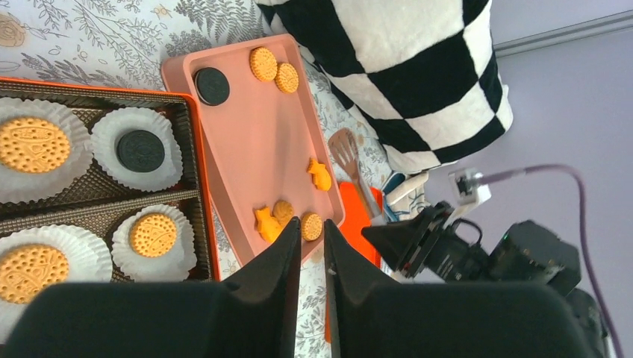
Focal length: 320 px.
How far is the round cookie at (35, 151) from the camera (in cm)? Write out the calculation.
True span ≈ 4.6 cm
Endpoints: (35, 118), (35, 173)
Apparent span = 173 - 118 = 55 px
Depth = focal length × true span / apparent span = 320 × 4.6 / 55 = 26.8 cm
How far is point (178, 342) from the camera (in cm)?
2.9
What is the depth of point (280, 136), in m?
0.51
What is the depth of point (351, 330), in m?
0.05
